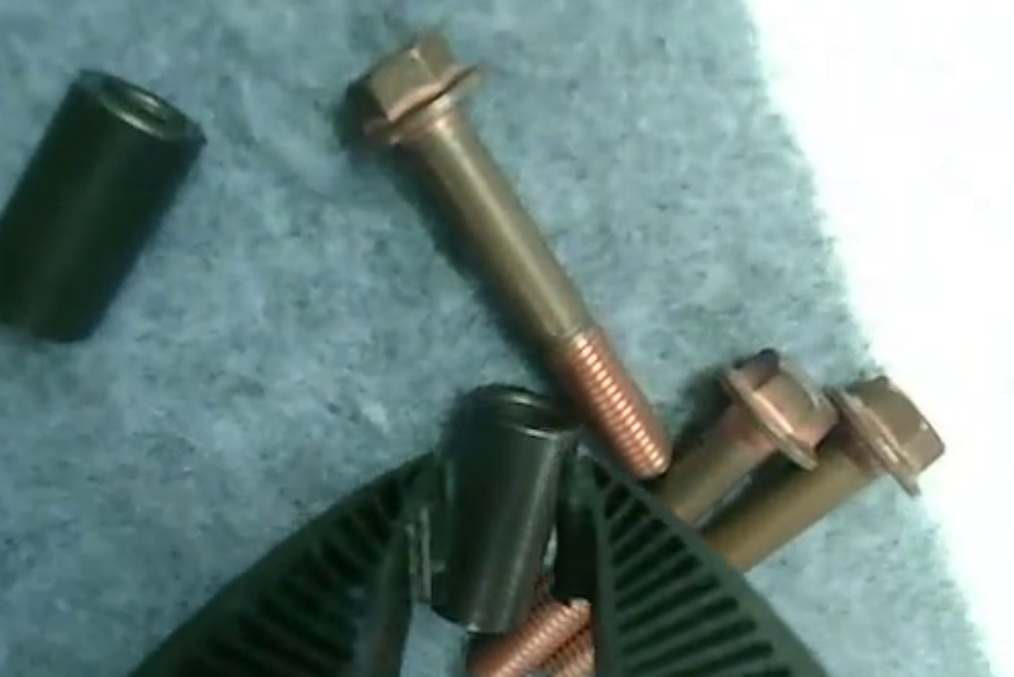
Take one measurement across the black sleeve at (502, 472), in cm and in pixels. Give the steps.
Real span ≈ 3.7 cm
Opposite edges: (462, 626), (525, 389)
Apparent span = √((525 - 462)² + (626 - 389)²) = 245 px
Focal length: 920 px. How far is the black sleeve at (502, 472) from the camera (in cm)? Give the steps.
Depth = focal length × real span / apparent span = 920 × 3.7 / 245 = 13.9 cm
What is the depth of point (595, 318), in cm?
14.4
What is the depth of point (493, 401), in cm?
13.9
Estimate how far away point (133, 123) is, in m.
0.116
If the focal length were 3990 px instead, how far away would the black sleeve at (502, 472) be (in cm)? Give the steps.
Depth = focal length × real span / apparent span = 3990 × 3.7 / 245 = 60.3 cm
